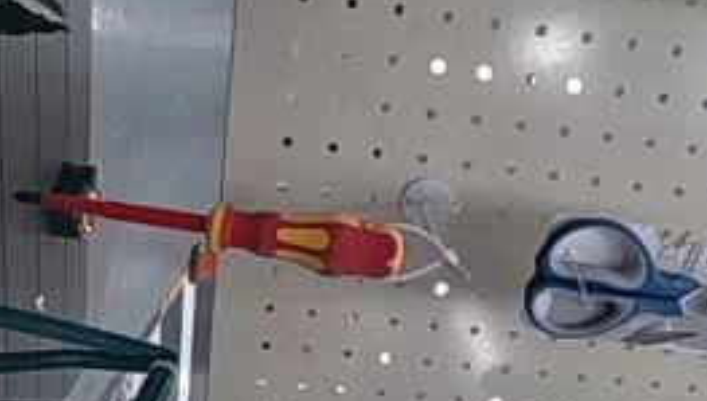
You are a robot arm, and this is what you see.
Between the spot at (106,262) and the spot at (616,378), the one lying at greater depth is the spot at (106,262).
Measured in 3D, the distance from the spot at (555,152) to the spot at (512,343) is 13.8 cm.
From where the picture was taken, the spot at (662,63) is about 36.9 cm away.
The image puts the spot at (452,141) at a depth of 37.5 cm.
